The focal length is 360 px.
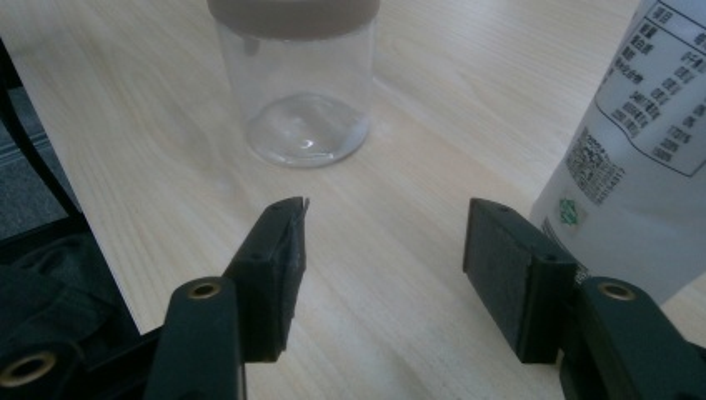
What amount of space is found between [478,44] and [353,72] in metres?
0.187

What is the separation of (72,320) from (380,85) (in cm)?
27.7

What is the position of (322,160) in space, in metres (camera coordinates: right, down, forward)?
(-0.017, -0.023, 0.207)

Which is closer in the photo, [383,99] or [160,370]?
[160,370]

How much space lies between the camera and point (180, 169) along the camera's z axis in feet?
0.681

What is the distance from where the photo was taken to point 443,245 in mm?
175

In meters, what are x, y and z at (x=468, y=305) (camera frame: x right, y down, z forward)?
(0.050, 0.045, 0.155)

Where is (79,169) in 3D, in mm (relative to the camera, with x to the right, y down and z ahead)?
(-157, -19, 207)

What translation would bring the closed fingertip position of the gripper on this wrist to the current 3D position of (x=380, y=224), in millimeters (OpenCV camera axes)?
(6, 3, 71)

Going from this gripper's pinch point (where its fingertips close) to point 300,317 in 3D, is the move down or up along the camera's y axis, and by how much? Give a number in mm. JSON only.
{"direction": "down", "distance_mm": 41}

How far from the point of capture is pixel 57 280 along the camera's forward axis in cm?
27.3

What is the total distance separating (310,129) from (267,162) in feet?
0.128

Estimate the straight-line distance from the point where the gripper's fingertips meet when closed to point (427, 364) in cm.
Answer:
6.4

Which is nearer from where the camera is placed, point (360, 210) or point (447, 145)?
point (360, 210)

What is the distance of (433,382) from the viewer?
13.5cm

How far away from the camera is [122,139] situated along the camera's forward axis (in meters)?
0.224

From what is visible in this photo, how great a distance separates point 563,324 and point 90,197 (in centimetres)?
22.2

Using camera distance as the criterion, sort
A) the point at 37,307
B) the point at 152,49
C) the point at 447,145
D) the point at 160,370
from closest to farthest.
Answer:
the point at 160,370
the point at 447,145
the point at 37,307
the point at 152,49

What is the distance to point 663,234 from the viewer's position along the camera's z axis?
3.78 inches

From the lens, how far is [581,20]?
340 millimetres

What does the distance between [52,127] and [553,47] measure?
381 mm

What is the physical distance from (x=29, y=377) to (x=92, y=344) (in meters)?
0.255

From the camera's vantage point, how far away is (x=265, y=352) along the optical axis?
0.069 m

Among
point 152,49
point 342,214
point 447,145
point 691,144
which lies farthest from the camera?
point 152,49

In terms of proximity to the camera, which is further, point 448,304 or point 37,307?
point 37,307

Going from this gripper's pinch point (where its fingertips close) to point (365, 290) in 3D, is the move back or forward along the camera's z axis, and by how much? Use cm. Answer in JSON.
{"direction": "forward", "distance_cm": 4.7}

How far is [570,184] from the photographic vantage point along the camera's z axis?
11.5cm
